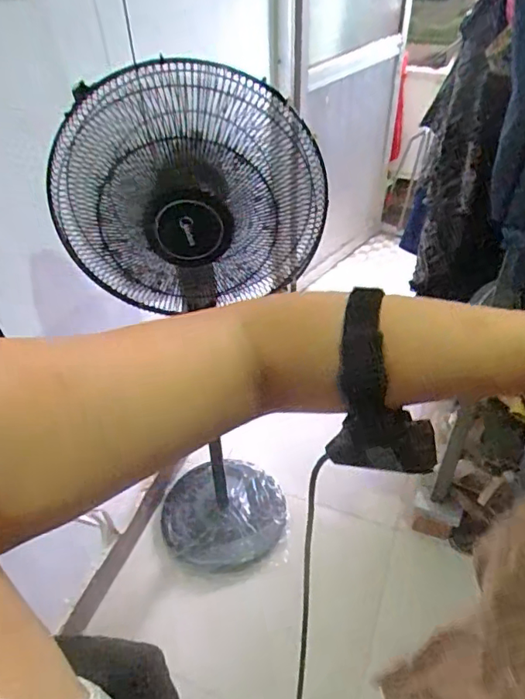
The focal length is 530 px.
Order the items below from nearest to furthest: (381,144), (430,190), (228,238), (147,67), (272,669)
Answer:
(147,67) < (228,238) < (430,190) < (272,669) < (381,144)

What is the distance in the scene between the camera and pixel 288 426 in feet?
5.646

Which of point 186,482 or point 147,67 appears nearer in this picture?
point 147,67

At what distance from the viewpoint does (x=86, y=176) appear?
2.674 feet

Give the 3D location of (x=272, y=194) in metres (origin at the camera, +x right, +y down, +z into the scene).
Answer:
(0.016, -0.236, 0.804)

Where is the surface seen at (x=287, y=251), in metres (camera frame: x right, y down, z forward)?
(0.043, -0.166, 0.897)

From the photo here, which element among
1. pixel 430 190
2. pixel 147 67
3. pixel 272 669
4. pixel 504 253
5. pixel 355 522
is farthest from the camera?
pixel 355 522

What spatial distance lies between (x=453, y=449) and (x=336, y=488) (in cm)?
37.0

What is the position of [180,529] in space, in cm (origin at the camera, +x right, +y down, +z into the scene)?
(-25.1, 55.2, 161.5)

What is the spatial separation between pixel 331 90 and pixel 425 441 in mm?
2010

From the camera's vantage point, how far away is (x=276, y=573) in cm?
149.9

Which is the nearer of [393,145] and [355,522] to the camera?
[355,522]

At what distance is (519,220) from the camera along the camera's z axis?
2.933 feet

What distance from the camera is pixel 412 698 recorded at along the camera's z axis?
801mm

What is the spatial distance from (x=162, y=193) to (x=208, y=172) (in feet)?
0.265

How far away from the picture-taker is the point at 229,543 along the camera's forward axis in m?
1.587

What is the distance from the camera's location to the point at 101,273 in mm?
906

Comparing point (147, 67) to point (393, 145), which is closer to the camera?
point (147, 67)

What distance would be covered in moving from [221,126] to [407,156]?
2.131 meters

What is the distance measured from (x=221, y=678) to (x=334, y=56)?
213.0 cm

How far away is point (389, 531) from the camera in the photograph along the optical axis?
1564 mm

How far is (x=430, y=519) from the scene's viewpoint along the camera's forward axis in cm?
155.6

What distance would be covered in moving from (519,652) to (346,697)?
99.3cm
